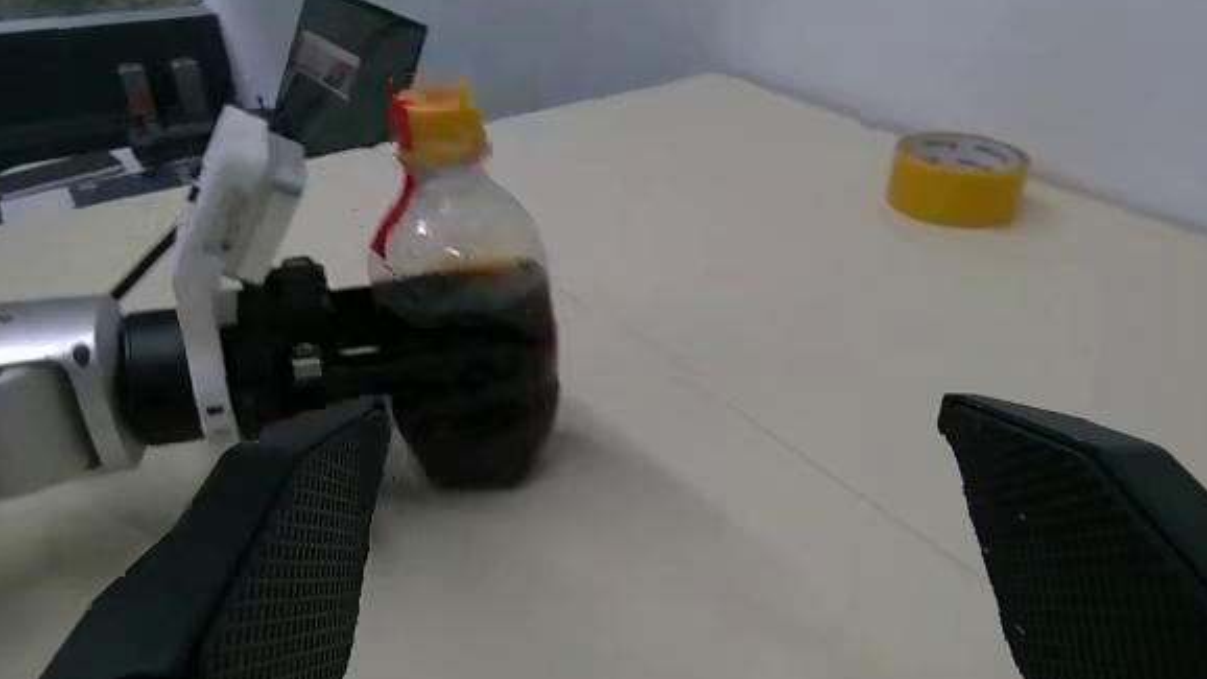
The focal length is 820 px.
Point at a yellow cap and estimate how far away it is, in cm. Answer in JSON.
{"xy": [437, 124], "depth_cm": 28.3}
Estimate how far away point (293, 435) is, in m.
0.082
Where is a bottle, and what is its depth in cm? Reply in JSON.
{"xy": [460, 249], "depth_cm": 29.0}
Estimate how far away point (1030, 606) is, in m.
0.084
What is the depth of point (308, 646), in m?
0.074
